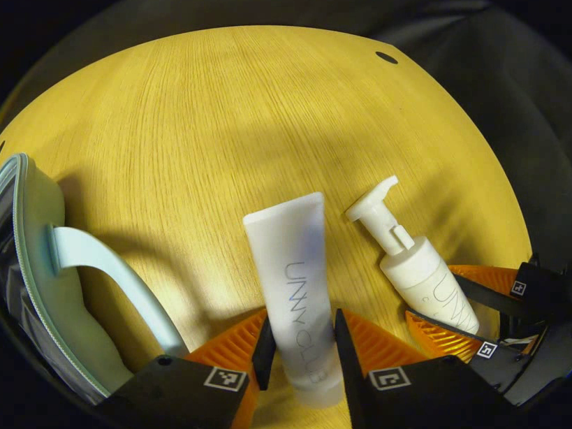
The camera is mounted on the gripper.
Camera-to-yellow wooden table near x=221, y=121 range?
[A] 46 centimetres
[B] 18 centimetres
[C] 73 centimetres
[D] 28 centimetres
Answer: [B] 18 centimetres
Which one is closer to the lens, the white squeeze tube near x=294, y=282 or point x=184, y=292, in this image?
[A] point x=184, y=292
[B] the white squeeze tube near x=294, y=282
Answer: [B] the white squeeze tube near x=294, y=282
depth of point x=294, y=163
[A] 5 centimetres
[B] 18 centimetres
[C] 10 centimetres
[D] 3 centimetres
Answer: [B] 18 centimetres
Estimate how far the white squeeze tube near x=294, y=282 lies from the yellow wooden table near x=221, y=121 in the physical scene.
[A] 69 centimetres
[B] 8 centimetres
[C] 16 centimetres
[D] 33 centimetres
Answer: [C] 16 centimetres
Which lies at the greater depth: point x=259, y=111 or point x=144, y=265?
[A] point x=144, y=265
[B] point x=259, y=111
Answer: [B] point x=259, y=111
